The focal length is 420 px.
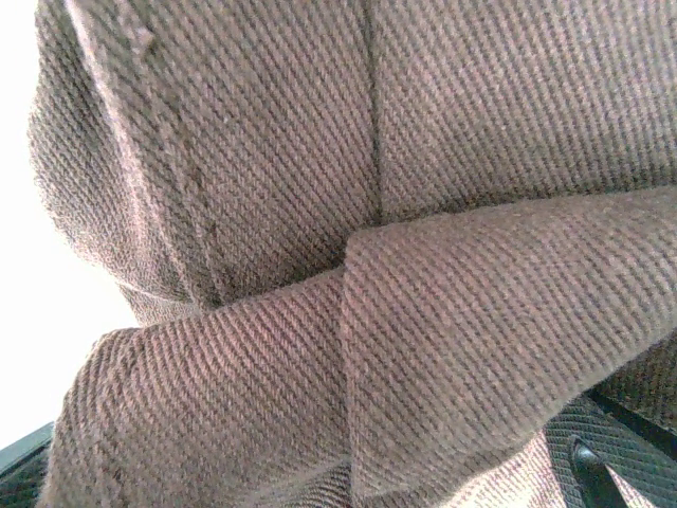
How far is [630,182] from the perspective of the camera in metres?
0.070

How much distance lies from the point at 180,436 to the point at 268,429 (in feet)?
0.040

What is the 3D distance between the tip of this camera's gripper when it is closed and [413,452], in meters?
0.039

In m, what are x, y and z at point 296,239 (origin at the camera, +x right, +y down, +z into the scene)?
(-0.007, -0.003, 0.071)

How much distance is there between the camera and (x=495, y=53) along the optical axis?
59 millimetres

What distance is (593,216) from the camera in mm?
61

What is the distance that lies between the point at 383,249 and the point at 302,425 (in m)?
0.029

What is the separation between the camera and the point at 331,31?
56 millimetres

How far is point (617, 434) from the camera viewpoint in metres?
0.069

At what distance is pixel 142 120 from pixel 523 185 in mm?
60

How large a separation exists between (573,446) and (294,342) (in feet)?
0.206

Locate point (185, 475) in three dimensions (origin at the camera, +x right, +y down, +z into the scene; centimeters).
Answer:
(-2.2, 3.1, 5.8)

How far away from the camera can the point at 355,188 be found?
6.8 cm

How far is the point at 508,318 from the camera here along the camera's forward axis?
57mm

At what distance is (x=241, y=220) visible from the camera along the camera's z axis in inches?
2.60

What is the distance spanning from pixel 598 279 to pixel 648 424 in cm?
3.1

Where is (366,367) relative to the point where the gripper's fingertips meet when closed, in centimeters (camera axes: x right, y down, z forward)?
(0.3, -1.8, -3.7)

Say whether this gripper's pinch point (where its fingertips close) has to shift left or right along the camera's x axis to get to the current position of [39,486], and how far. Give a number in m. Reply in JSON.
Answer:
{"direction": "left", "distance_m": 0.047}

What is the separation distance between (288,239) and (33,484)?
0.176 feet

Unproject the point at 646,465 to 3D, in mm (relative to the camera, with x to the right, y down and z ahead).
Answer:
(48, 32, 63)

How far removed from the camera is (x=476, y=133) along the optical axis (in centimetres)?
6.5
